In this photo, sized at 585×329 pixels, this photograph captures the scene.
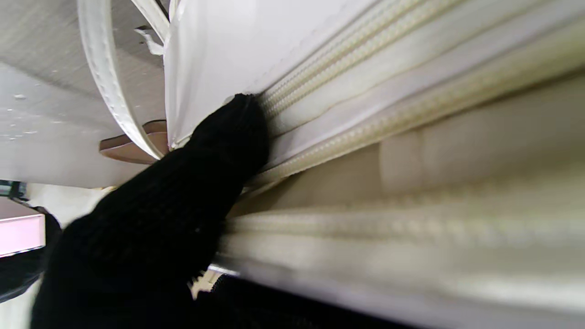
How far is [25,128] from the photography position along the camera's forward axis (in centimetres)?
33.9

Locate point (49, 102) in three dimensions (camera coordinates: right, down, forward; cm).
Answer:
(-25.4, -7.8, 26.4)

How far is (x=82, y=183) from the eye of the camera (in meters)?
0.822

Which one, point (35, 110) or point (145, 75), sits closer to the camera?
point (145, 75)

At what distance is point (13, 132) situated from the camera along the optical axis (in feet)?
1.161

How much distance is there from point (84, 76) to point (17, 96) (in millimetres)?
102

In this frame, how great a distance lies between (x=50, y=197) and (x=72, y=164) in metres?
0.468

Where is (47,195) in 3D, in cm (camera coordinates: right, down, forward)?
(-84.0, 7.2, 86.8)

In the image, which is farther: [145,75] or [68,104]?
[68,104]

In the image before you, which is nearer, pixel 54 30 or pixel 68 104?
pixel 54 30

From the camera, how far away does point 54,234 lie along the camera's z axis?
9.82 inches

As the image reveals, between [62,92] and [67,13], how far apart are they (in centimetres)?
13.2

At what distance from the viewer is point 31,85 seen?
227 millimetres

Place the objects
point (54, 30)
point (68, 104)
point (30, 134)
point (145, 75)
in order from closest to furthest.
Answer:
1. point (54, 30)
2. point (145, 75)
3. point (68, 104)
4. point (30, 134)

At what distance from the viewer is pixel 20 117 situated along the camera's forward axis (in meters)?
0.304

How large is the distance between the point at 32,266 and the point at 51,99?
17.0 centimetres

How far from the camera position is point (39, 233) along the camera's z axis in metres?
0.236

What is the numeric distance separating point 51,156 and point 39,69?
0.398 m

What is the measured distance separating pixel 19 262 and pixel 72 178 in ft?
2.132

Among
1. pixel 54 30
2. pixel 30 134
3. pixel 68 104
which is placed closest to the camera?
pixel 54 30

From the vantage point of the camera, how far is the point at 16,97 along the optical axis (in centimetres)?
25.1

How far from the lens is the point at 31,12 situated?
146mm

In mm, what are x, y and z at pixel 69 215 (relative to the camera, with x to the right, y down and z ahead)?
(-784, 147, 894)
